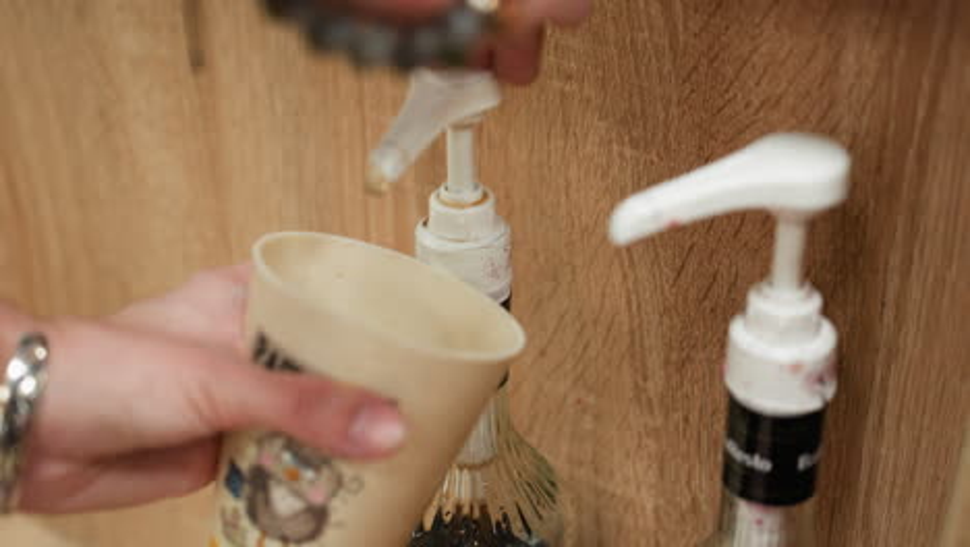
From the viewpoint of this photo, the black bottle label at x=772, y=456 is 59.3 centimeters away.
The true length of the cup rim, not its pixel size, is 9.4 centimeters.
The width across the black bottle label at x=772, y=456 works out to 3.1 centimeters.
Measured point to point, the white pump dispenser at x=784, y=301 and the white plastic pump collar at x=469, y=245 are 12.4 centimeters apart.
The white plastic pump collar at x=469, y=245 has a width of 3.6 centimeters.
